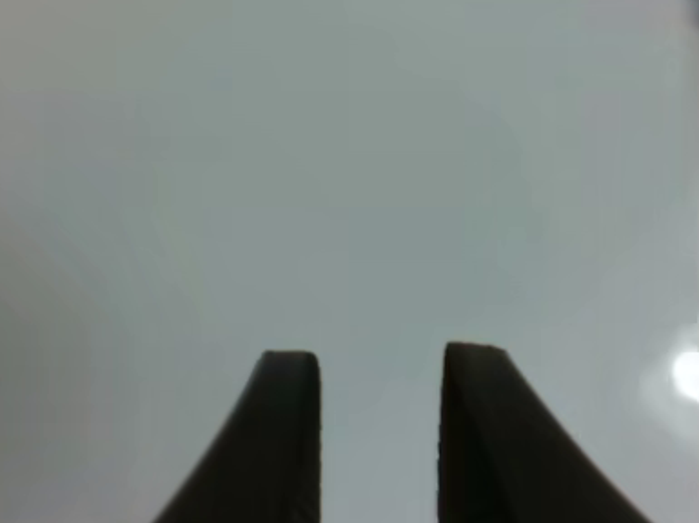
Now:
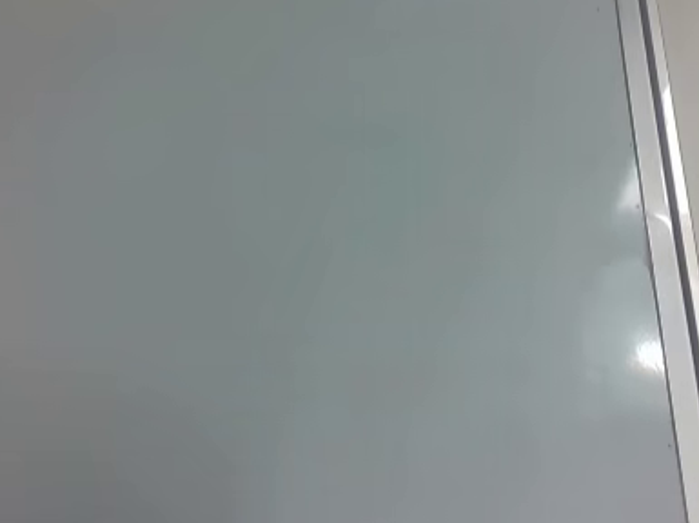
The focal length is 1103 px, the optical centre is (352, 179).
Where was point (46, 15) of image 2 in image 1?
[8, 496]
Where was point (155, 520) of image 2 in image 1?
out of view
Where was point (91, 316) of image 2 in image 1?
out of view
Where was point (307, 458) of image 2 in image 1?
out of view
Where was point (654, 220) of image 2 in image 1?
out of view
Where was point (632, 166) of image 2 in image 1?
out of view
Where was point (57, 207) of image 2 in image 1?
out of view
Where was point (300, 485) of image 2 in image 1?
out of view
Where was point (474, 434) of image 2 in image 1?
out of view
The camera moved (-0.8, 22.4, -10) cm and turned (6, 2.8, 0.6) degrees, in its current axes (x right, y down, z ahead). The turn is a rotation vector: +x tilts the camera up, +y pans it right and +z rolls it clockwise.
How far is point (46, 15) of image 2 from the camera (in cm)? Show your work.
Match in image 1: (8, 496)
Lens distortion: small
Corrected for the turn = (8, 496) rotated by (-6, -2.8, -0.6) degrees = (-62, 636)
Disparity in y = 636 - 15 = 621 px
Pixels from centre = 636 - 179 = 457 px
Depth = (focal length * move down - pixels from centre * move ahead) / disparity = (1103 * 22.4 - 457 * (-10)) / 621 = (24707.2 - (-4570)) / 621 = 29277.2 / 621 = 47.1 cm
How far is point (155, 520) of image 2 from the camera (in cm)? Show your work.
Match in image 1: out of view, so can't triangulate
Depth by eye ~ 36.5 cm
